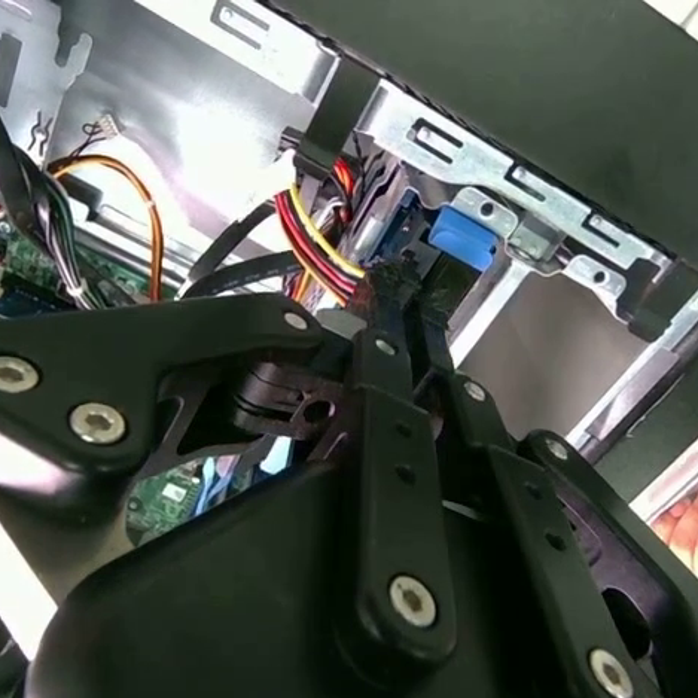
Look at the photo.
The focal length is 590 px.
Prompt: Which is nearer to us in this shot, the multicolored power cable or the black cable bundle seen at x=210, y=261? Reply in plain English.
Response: The multicolored power cable, by the look of it.

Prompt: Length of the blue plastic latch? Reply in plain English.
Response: I'd put the blue plastic latch at 1.7 cm.

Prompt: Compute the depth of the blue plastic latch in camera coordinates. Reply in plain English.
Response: 14.7 cm or so.

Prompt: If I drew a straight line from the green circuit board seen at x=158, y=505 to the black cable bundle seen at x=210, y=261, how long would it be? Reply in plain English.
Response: About 20.3 cm, straight-line.

